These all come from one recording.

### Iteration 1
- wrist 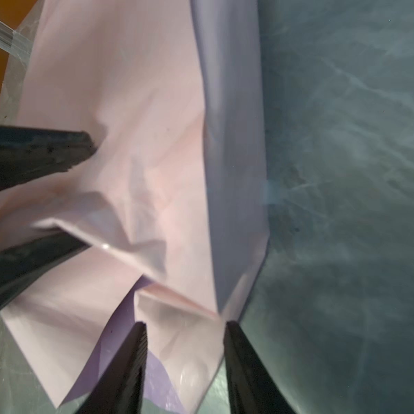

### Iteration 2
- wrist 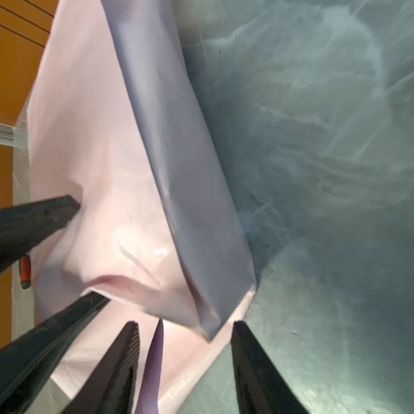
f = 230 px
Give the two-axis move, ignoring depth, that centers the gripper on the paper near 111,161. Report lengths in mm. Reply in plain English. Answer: Slide 29 mm left and 57 mm up.
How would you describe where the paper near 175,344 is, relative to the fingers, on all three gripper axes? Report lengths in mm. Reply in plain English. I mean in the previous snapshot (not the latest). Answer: It needs 4 mm left, 47 mm down and 26 mm forward.
